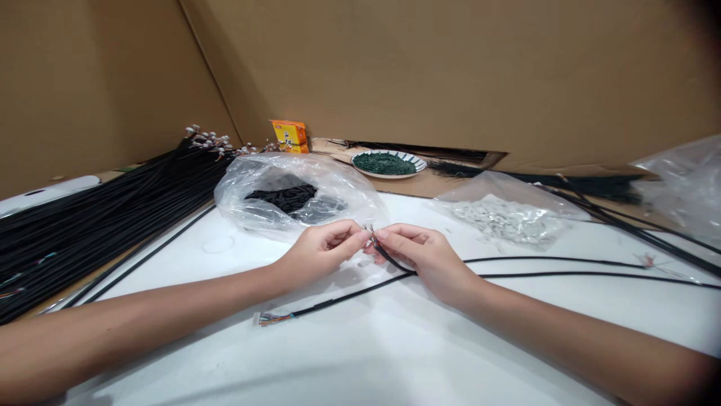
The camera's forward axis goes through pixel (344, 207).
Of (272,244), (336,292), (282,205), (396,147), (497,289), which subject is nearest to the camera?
(497,289)

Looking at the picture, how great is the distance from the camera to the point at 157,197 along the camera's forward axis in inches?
11.79

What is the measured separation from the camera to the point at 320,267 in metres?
0.159

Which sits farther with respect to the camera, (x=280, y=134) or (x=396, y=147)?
(x=396, y=147)

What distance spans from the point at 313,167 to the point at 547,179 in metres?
0.515

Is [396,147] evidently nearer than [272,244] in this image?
No

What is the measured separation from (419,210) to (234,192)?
0.298 m

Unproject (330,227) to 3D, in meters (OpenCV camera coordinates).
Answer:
(-0.014, 0.027, 0.178)

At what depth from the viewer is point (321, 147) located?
0.571m

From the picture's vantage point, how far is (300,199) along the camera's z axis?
1.066 ft

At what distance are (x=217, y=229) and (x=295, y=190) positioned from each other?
0.151 metres

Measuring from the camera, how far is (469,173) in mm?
425

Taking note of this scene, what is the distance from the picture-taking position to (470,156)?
49.2cm

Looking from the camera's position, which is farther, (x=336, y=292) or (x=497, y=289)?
(x=336, y=292)

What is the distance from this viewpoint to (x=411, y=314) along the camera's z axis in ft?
0.583

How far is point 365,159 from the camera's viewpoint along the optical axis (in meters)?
0.464

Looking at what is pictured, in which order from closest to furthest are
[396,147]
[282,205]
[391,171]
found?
[282,205] < [391,171] < [396,147]

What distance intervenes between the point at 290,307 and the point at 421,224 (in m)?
0.238

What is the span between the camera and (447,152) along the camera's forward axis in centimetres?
53.0

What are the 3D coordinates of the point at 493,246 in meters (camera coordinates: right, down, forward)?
(0.214, 0.076, 0.256)

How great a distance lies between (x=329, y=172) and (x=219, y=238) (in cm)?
20.7

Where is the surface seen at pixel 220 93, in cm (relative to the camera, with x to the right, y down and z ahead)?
(-32.1, -38.8, 45.8)

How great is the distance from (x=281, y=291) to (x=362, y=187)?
0.209 metres
